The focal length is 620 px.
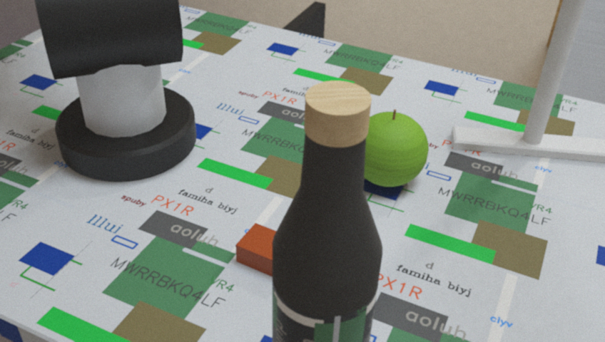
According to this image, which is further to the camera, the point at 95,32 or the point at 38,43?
the point at 38,43

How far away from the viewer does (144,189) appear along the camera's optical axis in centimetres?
58.5

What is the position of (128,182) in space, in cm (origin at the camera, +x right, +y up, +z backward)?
(-16.6, -1.1, -59.4)

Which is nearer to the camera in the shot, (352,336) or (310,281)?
(310,281)

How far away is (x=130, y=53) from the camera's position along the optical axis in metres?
0.54

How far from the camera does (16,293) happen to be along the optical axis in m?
0.48

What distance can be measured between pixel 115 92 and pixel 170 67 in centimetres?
22.0

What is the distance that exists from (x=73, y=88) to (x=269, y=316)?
40.8 centimetres

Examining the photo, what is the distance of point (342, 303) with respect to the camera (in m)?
0.32

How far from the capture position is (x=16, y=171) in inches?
23.70

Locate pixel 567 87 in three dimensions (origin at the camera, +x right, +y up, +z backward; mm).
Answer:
(829, 262, -1952)

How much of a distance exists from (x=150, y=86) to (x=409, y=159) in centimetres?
24.9

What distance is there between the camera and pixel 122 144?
1.911ft

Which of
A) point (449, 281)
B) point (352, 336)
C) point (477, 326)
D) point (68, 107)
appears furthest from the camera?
point (68, 107)

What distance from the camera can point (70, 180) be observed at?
59.3cm

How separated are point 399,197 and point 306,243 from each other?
0.956ft

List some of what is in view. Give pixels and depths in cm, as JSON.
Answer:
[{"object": "bottle", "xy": [328, 227], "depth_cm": 30.4}]

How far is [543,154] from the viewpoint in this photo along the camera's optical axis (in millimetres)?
641
